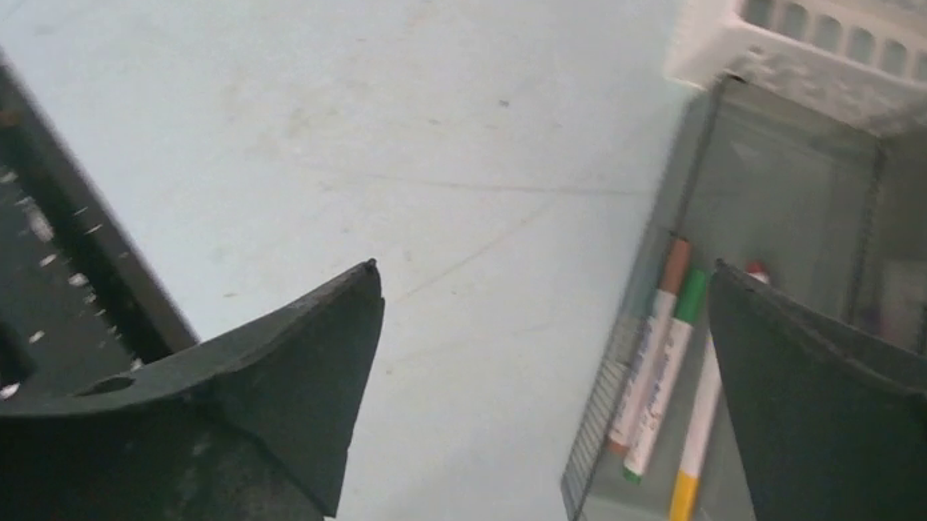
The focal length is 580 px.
<question>Is there more horizontal room between the yellow cap seen at (681, 503) and the right edge of the photo than between it and the left edge?
A: yes B: no</question>
<answer>B: no</answer>
<question>If one sentence says the green cap seen at (693, 292) is not left of centre and another says the green cap seen at (693, 292) is not right of centre, which sentence is correct, the first or the second?
A: the first B: the second</question>
<answer>A: the first</answer>
<question>Suppose a toy car drives from the green cap seen at (693, 292) straight to the photo's right side. Does it have to cross the middle of the photo?
A: yes B: no</question>
<answer>B: no</answer>
<question>Are both of these false from the camera's view: 'the yellow cap seen at (681, 503) is right of the gripper' and 'the gripper is left of the yellow cap seen at (681, 503)'?
A: yes B: no</question>
<answer>B: no</answer>
